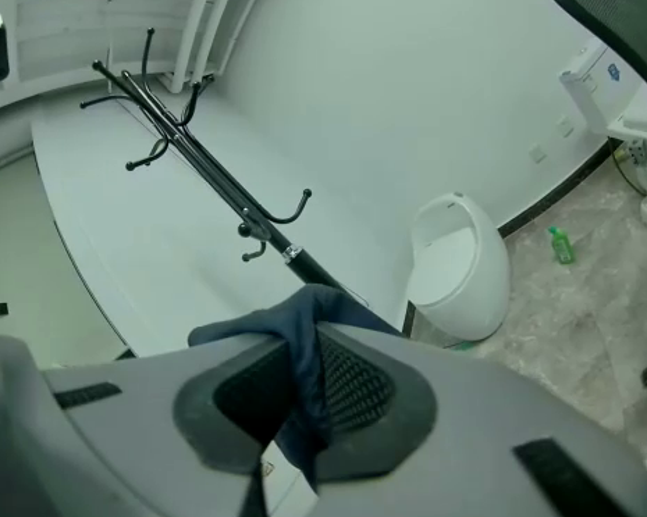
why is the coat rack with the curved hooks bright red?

it isn't red, the coat rack is black.

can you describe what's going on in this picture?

a gripper is holding a dark bluish-grey cloth in an indoor room with pale walls. behind it there's a black coat rack with curved hooks, and a white rounded chair or bin-like object sits near the wall. a small green bottle is on the grey floor off to the right.

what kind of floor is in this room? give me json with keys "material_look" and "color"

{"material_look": "stone or marble-like tile", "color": "grey"}

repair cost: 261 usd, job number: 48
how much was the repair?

261 usd

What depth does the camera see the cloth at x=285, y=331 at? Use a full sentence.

The cloth at x=285, y=331 is at a depth of 0.10 metres.

